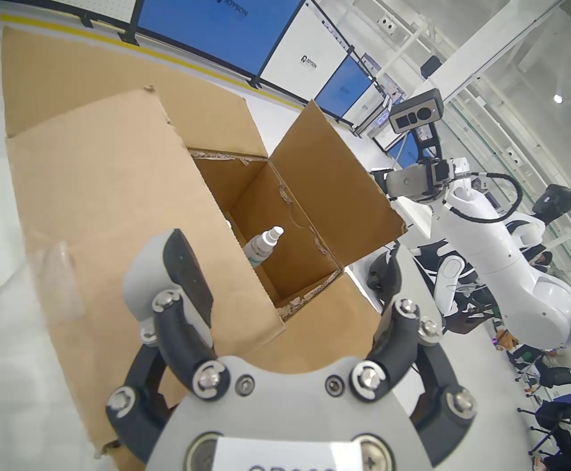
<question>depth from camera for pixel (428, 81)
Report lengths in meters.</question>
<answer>5.267</answer>
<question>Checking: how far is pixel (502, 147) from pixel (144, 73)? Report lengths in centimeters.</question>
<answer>1016.6</answer>
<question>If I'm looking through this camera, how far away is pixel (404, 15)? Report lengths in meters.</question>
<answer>5.579</answer>
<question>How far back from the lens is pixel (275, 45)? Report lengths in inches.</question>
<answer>94.5</answer>
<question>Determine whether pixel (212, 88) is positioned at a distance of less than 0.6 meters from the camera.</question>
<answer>yes</answer>
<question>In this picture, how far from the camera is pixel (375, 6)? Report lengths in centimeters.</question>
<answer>541.0</answer>
